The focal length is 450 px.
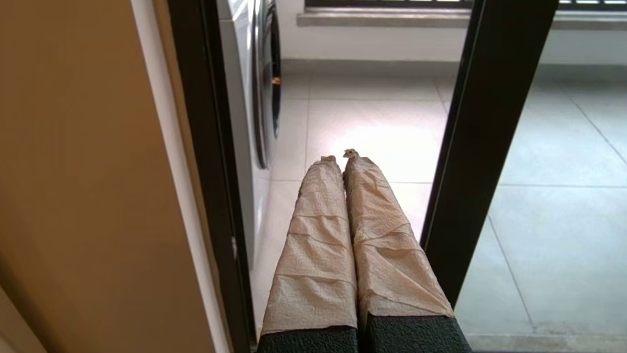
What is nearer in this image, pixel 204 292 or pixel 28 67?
pixel 28 67

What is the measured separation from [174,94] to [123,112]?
90 millimetres

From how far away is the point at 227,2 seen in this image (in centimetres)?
83.6

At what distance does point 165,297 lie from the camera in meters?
0.720

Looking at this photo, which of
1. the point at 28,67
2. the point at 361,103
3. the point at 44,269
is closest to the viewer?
the point at 28,67

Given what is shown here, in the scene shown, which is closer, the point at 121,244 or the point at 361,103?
the point at 121,244

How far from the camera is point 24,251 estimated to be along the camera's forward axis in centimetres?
68.7

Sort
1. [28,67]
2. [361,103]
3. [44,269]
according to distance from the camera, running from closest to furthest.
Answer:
1. [28,67]
2. [44,269]
3. [361,103]

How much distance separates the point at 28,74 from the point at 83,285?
37.8 cm

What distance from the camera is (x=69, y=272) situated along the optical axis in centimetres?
70.7

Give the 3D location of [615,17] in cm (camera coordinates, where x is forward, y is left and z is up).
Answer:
(55.1, -35.9, 18.9)

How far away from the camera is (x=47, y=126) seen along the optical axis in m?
0.534

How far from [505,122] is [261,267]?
2.925 feet

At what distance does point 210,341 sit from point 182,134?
38.5 cm

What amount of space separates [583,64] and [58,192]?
71.1cm

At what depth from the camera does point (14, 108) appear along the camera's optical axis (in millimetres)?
523

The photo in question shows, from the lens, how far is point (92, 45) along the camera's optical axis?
46.6 cm

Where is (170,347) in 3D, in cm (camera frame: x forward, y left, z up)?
(80.6, 26.2, -31.3)

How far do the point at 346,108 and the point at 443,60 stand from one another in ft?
2.112

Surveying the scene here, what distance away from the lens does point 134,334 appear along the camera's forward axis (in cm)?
79.4

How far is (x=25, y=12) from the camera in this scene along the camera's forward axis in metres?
0.451

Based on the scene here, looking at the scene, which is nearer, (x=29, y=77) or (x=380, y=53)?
(x=29, y=77)

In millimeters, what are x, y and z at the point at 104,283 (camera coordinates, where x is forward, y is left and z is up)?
(715, 338, -174)
